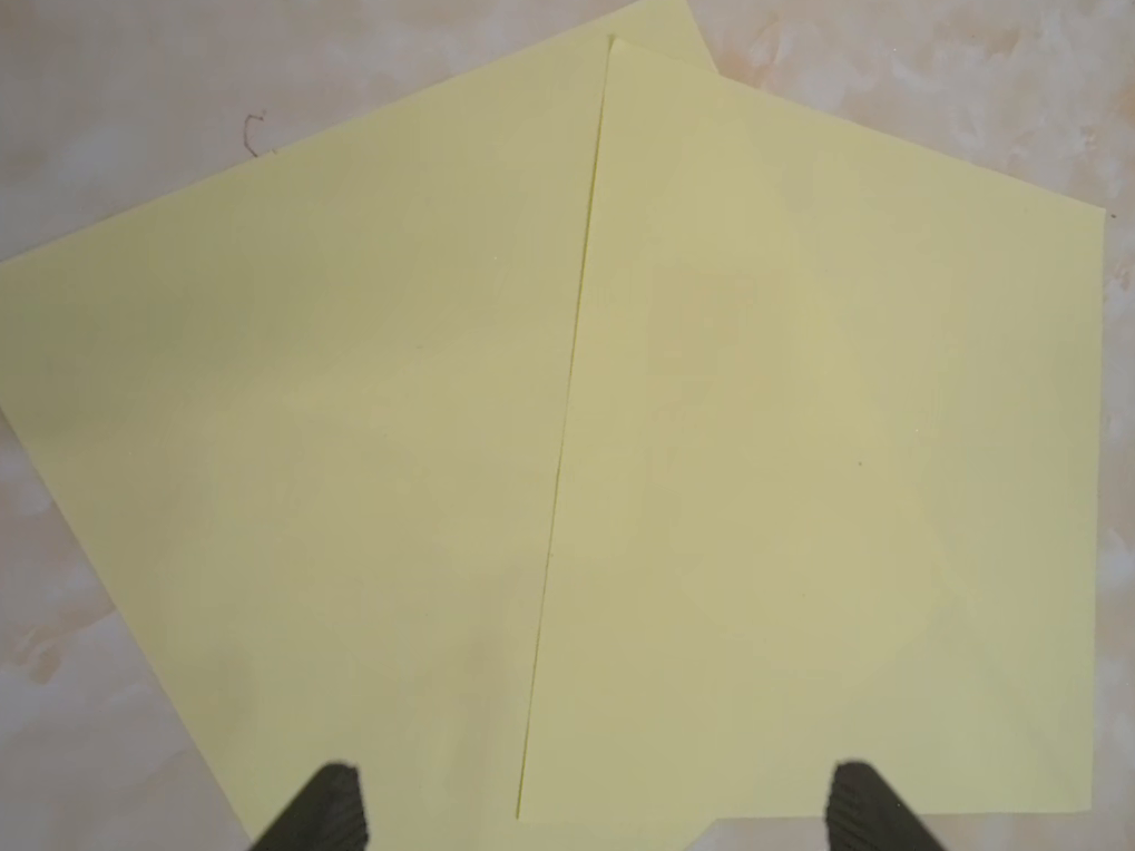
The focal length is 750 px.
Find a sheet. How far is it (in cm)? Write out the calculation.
Location: (822, 585)
Edges: (804, 813), (876, 133)
Apparent size = √((876 - 804)² + (813 - 133)²) = 684 px
Actual size ≈ 19.6 cm
Distance from the camera = focal length · actual size / apparent size = 750 · 19.6 / 684 = 21.5 cm
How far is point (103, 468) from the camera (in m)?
0.162
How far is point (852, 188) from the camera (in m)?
0.238
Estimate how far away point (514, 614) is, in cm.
18.9
